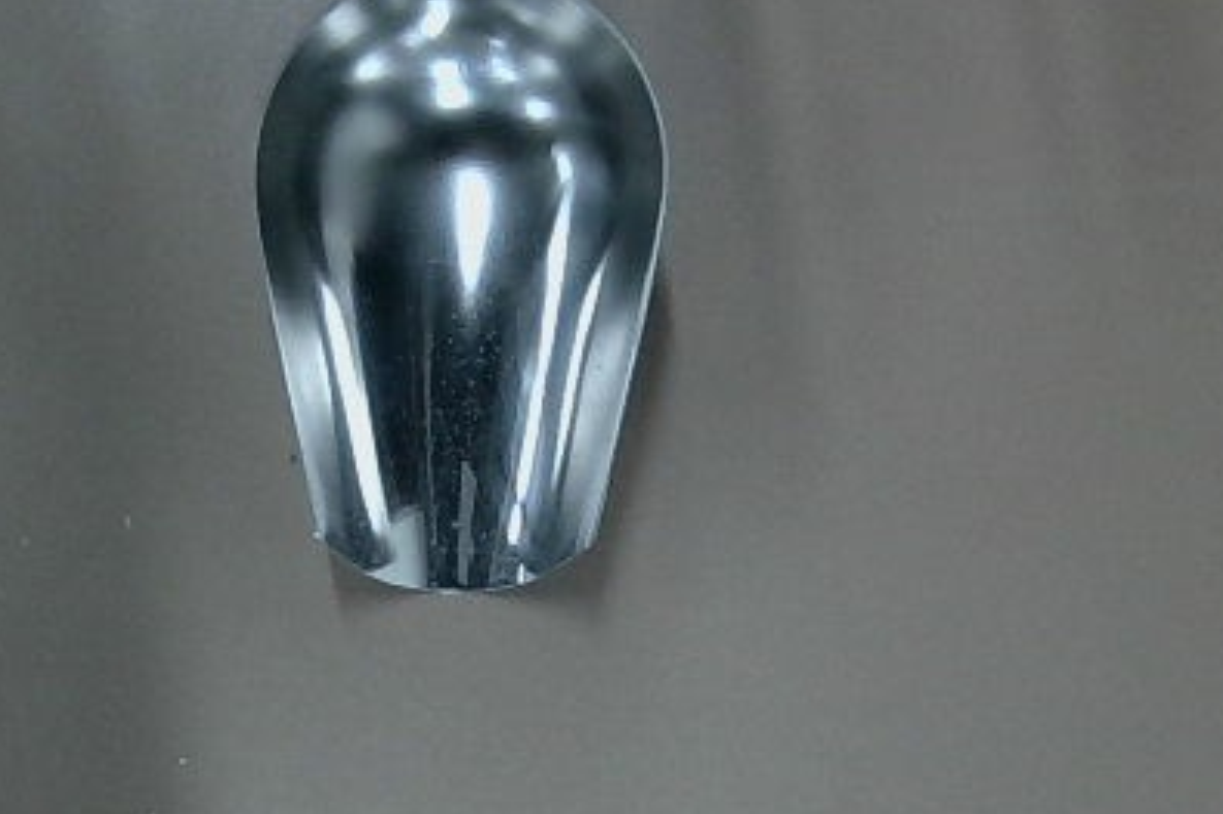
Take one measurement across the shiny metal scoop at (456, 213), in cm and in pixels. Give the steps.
Actual span ≈ 9.3 cm
Edge pixels: (261, 213), (661, 213)
Span in pixels = 661 - 261 = 400 px
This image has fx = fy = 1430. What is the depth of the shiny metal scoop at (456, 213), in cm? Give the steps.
Distance = focal length · actual span / span in pixels = 1430 · 9.3 / 400 = 33.2 cm
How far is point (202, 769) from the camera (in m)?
0.369
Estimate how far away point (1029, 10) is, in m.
0.369
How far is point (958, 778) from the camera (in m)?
0.367
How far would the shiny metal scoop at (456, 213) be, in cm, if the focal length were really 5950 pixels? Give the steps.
Distance = focal length · actual span / span in pixels = 5950 · 9.3 / 400 = 138.3 cm
